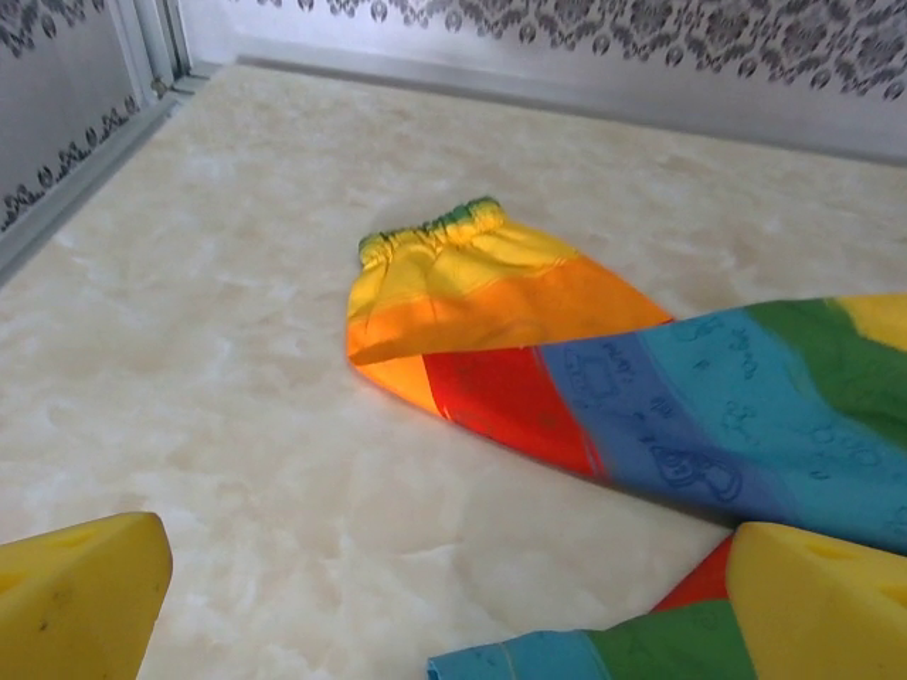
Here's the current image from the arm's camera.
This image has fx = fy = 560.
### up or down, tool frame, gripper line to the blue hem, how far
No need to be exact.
8 centimetres down

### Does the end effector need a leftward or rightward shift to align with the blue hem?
right

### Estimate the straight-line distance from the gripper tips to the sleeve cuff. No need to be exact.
22 centimetres

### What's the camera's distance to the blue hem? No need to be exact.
16 centimetres

